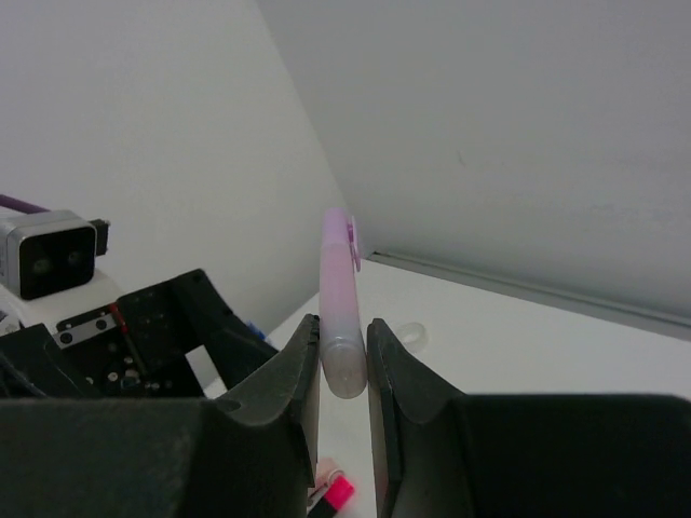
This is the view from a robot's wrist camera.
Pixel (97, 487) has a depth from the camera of 30mm.
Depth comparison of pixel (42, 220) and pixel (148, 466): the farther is pixel (42, 220).
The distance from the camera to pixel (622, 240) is 563mm.
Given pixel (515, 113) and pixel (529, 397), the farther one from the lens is pixel (515, 113).
